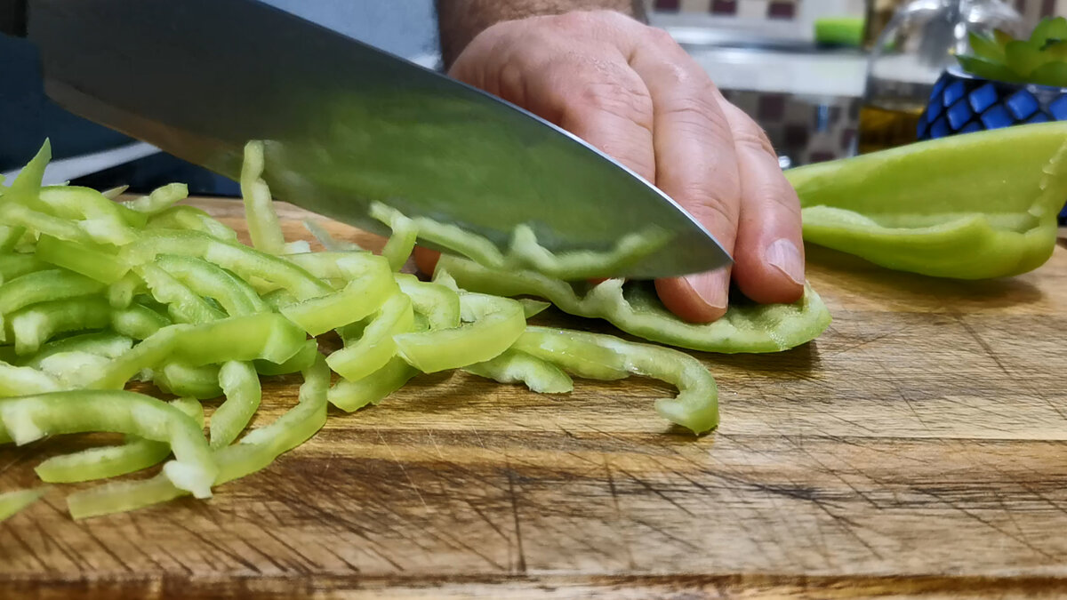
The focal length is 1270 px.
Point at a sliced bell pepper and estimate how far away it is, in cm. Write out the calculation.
Location: (655, 316)
Endpoints: (437, 268), (815, 335)
Size in pixels = sqrt((815 - 437)**2 + (335 - 268)**2) = 384 px
True size ~ 11.5 cm
Depth = focal length * true size / size in pixels = 1270 * 11.5 / 384 = 38.0 cm
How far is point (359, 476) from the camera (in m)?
0.31
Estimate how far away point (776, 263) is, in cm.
38.7
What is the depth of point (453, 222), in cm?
40.0
